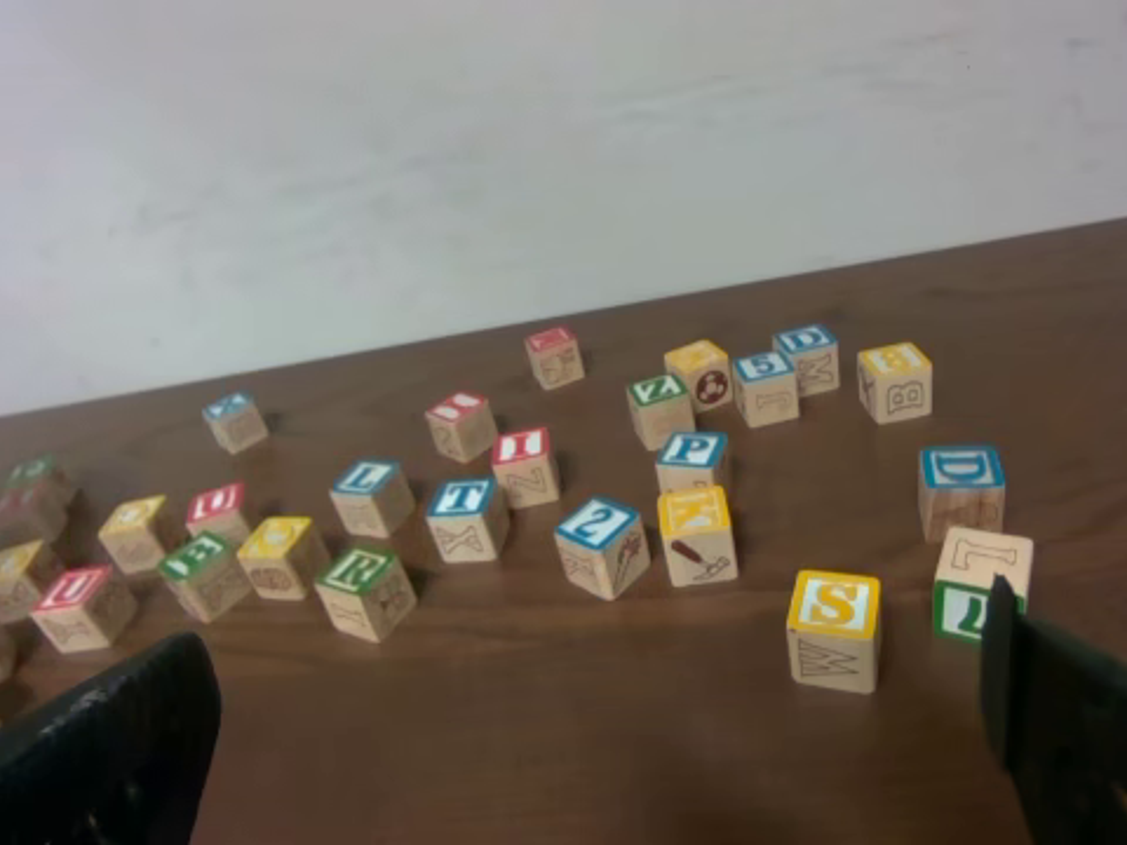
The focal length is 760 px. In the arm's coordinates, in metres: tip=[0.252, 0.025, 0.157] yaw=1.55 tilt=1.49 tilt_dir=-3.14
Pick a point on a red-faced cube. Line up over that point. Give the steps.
Red-faced cube: pixel (527, 470)
Where the gripper would land: below the picture
Gap right in the picture ≈ -0.067 m
Gap up in the picture ≈ 0.274 m
Picture right, in the arm's axes = (cos(yaw), sin(yaw)) = (cos(1.55), sin(1.55)) = (0.021, 1.000)
Picture up, in the arm's axes = (-sin(yaw), cos(yaw)) = (-1.000, 0.021)
Move = gap right * picture right + gap up * picture up = -0.067 * (0.021, 1.000) + 0.274 * (-1.000, 0.021) = (-0.275, -0.061) m
Goal = tip + move = (0.252, 0.025) + (-0.275, -0.061) = (-0.023, -0.036) m
Distance to move = sqrt((-0.275)^2 + (-0.061)^2) = 0.282 m
Lined up to begin with (within 0.02 m)? 0.282 >= 0.02, so no
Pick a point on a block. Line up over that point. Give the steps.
Block: pixel (834, 632)
Where the gripper would land: below the picture
Gap right in the picture ≈ 0.056 m
Gap up in the picture ≈ 0.131 m
Picture right, in the arm's axes = (cos(yaw), sin(yaw)) = (cos(1.55), sin(1.55)) = (0.021, 1.000)
Picture up, in the arm's axes = (-sin(yaw), cos(yaw)) = (-1.000, 0.021)
Move = gap right * picture right + gap up * picture up = 0.056 * (0.021, 1.000) + 0.131 * (-1.000, 0.021) = (-0.130, 0.059) m
Goal = tip + move = (0.252, 0.025) + (-0.130, 0.059) = (0.122, 0.084) m
Distance to move = sqrt((-0.130)^2 + 0.059^2) = 0.143 m
Lined up to begin with (within 0.02 m)? 0.143 >= 0.02, so no
